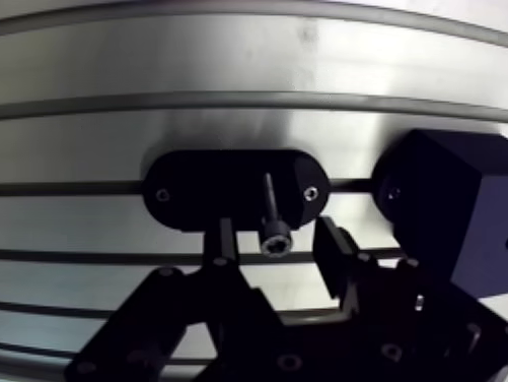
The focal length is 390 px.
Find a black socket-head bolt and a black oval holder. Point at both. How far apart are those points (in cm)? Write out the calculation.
Black socket-head bolt: pixel (275, 236), depth ≈ 17.2 cm
Black oval holder: pixel (185, 193), depth ≈ 21.1 cm
Offset in the image plane ≈ 4.6 cm
Depth offset = 21.1 - 17.2 = 3.9 cm
Distance = √(offset in the image plane² + depth offset²) = √(4.6² + 3.9²) = 6.0 cm
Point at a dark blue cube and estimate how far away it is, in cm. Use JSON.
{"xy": [475, 208], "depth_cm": 14.9}
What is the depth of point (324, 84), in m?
0.196
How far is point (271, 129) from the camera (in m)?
0.208
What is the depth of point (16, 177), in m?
0.220
